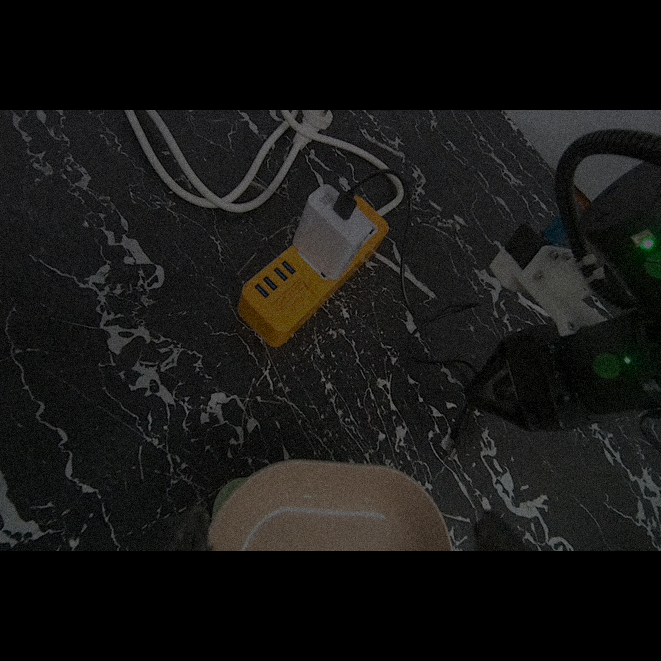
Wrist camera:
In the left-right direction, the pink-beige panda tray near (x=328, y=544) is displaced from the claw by 1 cm to the left.
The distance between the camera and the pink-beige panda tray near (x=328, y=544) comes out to 23 cm.
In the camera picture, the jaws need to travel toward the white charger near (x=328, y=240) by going up.
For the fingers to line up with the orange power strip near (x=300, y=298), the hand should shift 3 cm to the left.
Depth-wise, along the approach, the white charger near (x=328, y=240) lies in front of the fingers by 22 cm.
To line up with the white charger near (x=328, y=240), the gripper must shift left.
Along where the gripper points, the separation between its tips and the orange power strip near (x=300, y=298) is 21 cm.
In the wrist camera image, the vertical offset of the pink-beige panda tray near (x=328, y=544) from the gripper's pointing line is 13 cm down.
